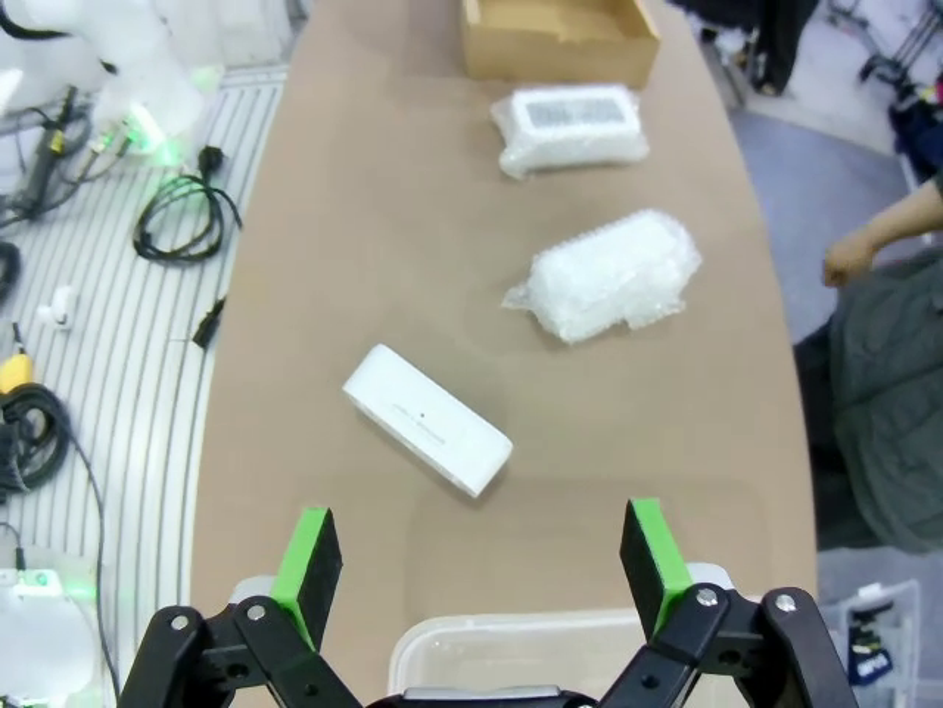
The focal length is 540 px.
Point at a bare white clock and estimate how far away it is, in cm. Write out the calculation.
Position in the image: (429, 418)
Opposite edges: (359, 366), (496, 473)
Size in pixels = √((496 - 359)² + (473 - 366)²) = 174 px
Actual size ≈ 13.2 cm
Depth = focal length × actual size / size in pixels = 540 × 13.2 / 174 = 41.0 cm
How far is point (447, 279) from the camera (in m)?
0.519
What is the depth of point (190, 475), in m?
0.564
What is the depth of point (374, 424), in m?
0.466
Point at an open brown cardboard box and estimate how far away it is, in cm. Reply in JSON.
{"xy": [560, 37], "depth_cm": 55.8}
